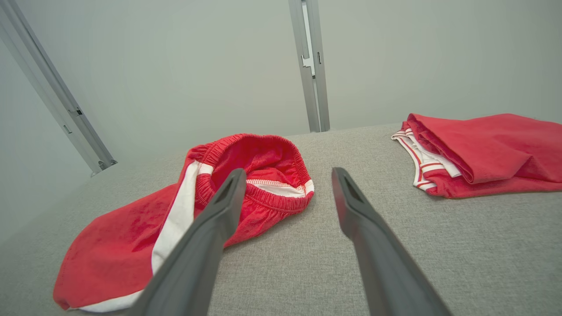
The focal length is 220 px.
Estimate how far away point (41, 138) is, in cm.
72.4
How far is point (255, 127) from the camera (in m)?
0.821
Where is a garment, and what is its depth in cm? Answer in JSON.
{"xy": [121, 247], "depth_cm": 25.7}
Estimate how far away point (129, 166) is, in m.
0.544
